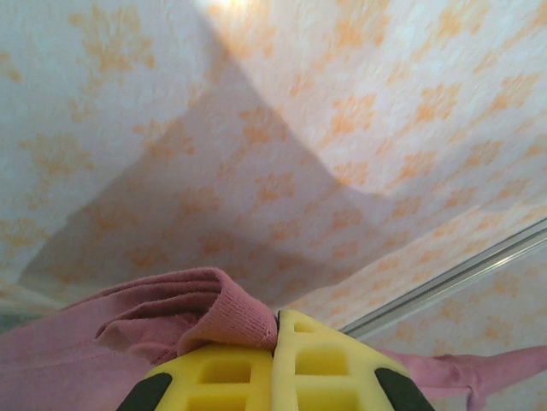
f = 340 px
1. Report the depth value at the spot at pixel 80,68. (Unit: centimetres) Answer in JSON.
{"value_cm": 24.5}
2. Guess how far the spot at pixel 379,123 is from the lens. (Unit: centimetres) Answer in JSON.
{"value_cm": 35.8}
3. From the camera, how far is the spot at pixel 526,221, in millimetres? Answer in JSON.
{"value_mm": 640}
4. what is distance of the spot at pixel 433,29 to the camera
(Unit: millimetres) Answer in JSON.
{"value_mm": 287}
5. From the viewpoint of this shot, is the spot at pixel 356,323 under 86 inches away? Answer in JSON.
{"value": true}
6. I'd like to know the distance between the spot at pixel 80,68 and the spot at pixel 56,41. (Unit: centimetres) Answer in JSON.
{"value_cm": 2.2}
